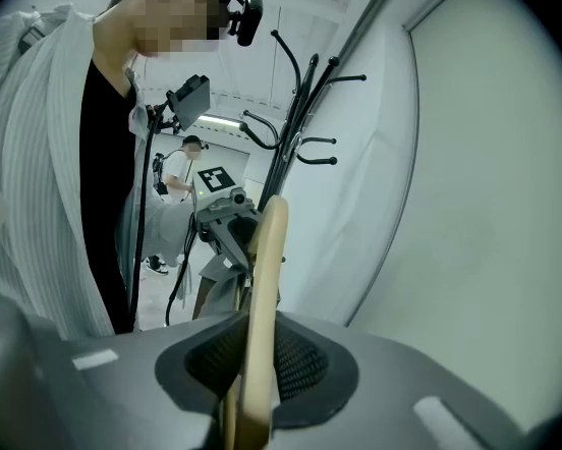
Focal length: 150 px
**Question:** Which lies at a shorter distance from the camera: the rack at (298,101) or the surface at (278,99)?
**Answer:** rack at (298,101)

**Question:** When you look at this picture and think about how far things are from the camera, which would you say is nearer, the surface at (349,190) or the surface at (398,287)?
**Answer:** surface at (398,287)

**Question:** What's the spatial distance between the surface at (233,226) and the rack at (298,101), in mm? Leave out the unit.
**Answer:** 418

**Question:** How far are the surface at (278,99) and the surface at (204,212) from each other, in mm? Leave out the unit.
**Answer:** 2975

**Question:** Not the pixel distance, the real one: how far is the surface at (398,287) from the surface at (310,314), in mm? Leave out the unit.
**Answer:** 328

